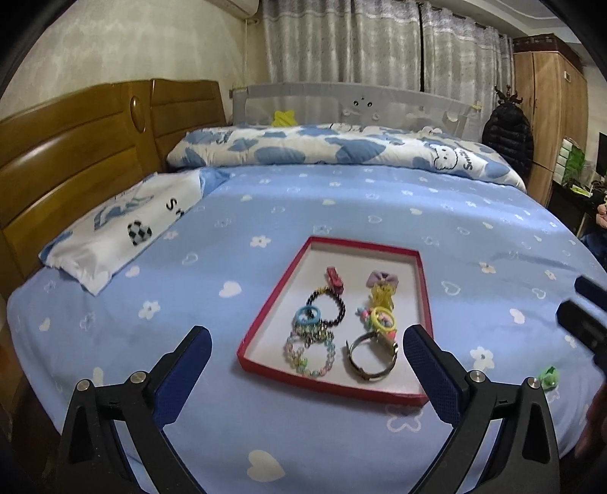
[request] What is the depth value of point 261,228? Round it. Spell it out.
[reply] twenty-one inches
[request] Measure point 336,442 to point 261,228, straight line. Round it. Spell it out.
[reply] eighteen inches
[request] How far away from the viewer does point 420,341 sit? Round it. Spell it out.
[reply] four inches
